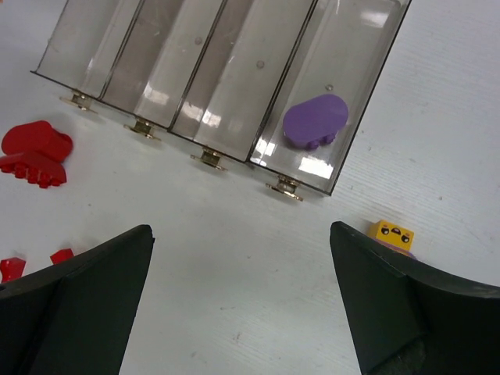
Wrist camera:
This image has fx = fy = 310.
**How far ahead of your fingertips is the red lego brick at (12, 266), counting only the way the gripper faces?
A) 8.1 centimeters
B) 5.3 centimeters**
A

**Current distance from fingertips to the yellow lego at (391, 234)?
A) 8.7 centimeters
B) 4.0 centimeters
C) 18.9 centimeters
D) 41.3 centimeters**
C

**On which side, left or right, of the fingers is the red lego brick at (12, 266)?
A) left
B) right**
A

**what sideways move puts the gripper in line with the purple lego at (313, 123)?
A) left: 6.5 centimeters
B) right: 6.5 centimeters**
B

